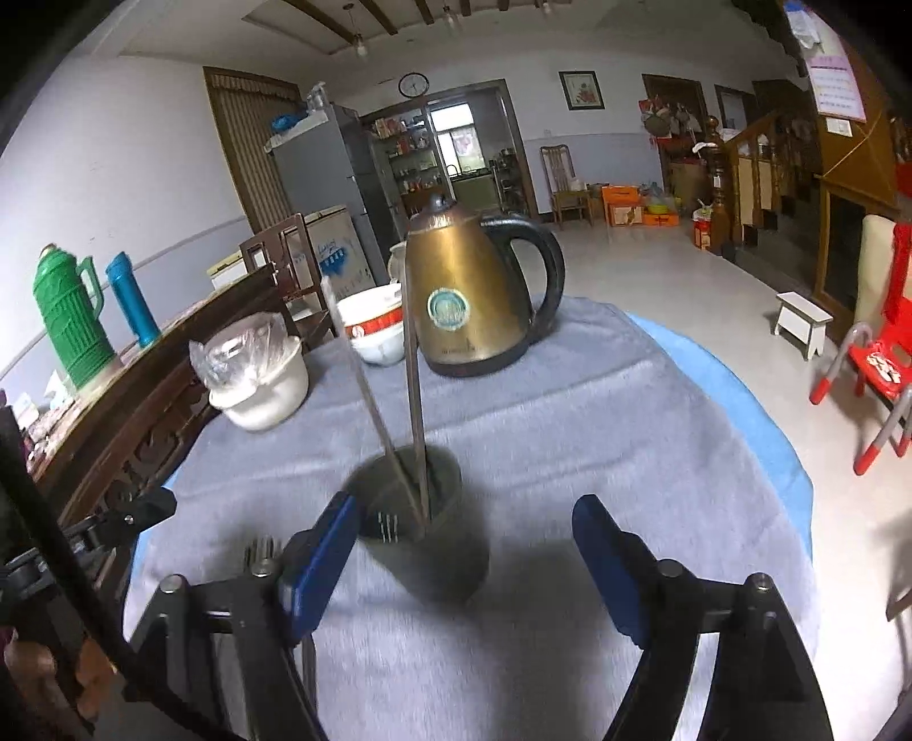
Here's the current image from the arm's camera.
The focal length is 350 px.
distance from camera to the kettle located at x=472, y=297? Measure in cm. Roughly is fine.
That's 40 cm.

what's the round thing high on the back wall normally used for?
Telling the time

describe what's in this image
A gripper is over a cloth-covered round table with a cup holding two sticks, a metal kettle and some bowls, in a large room with a fridge, chairs and a staircase.

Could you tell me the width of the kettle located at x=472, y=297? Measure in cm. Roughly is fine.
About 20 cm across.

